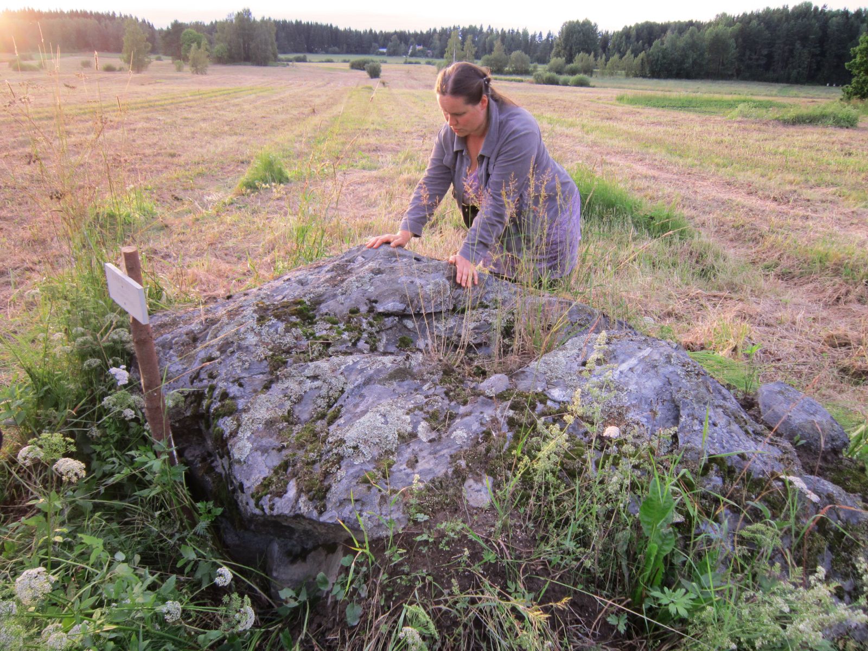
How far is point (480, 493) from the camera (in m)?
1.78
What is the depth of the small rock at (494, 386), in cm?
223.6
